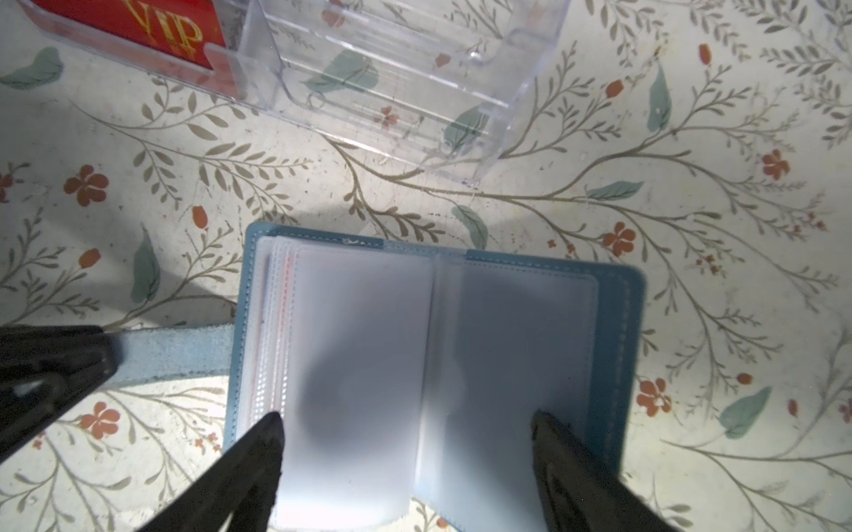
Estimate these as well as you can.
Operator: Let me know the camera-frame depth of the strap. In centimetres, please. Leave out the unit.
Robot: 11.6
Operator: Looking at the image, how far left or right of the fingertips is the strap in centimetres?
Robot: 9.0 to the left
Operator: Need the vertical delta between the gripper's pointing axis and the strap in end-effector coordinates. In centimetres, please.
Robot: 0.4 up
